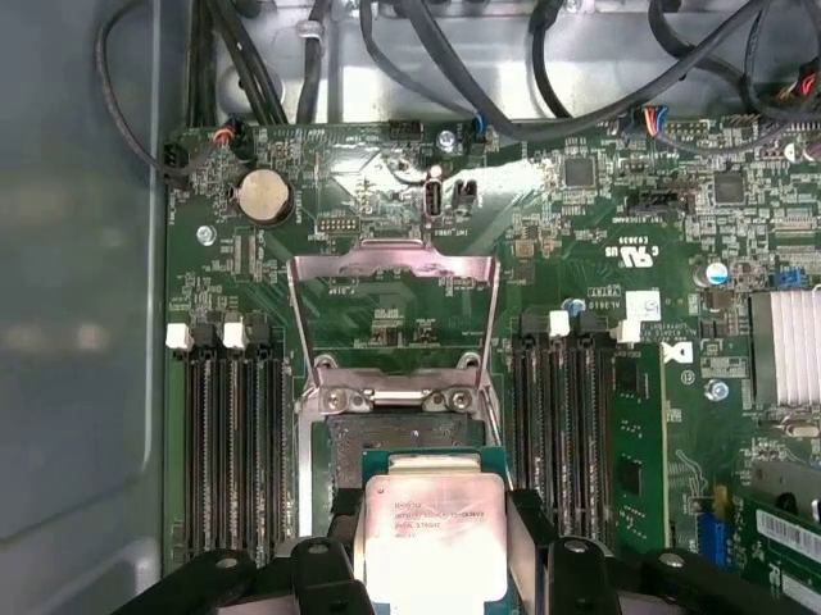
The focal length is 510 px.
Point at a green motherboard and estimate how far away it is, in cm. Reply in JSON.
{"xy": [634, 417], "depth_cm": 17.1}
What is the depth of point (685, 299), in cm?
19.4
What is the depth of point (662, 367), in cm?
15.9
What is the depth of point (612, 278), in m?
0.20
